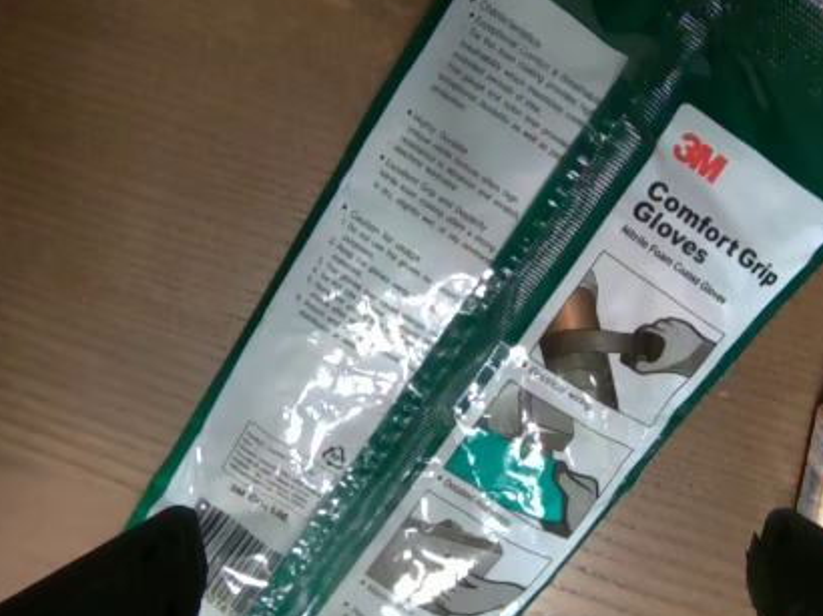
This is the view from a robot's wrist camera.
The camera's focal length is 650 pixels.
**Question:** tool tip to the package near (653, 115), distance please
Tell me briefly.
**Answer:** Roughly 13.2 cm.

**Question:** tool tip to the barcode near (241, 560), in tool frame
Tell me briefly.
**Answer:** 7.9 cm to the left, 10.3 cm down and 9.3 cm forward in the hand's frame.

